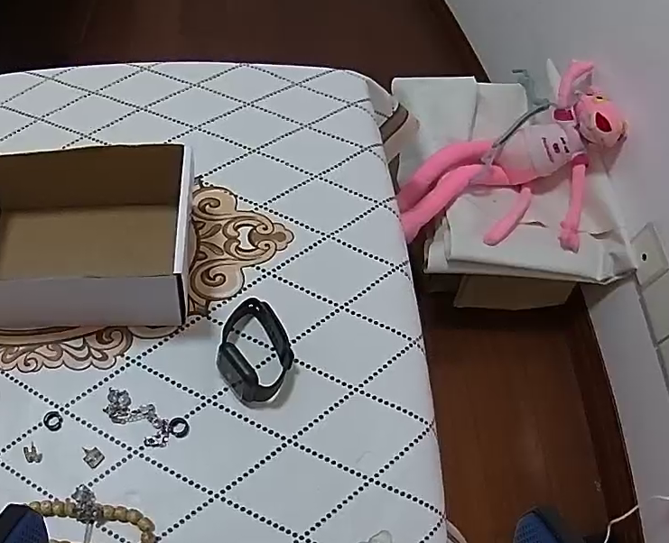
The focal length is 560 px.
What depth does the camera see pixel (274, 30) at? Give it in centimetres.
Depth: 135.3 cm.

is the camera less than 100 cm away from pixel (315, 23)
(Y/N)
N

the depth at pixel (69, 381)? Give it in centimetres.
Estimated at 35.5 cm.

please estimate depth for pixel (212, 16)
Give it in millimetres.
Its depth is about 1348 mm.

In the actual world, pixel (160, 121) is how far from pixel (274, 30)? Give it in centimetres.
About 97.9 cm, straight-line.

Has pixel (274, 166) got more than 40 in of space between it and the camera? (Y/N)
N

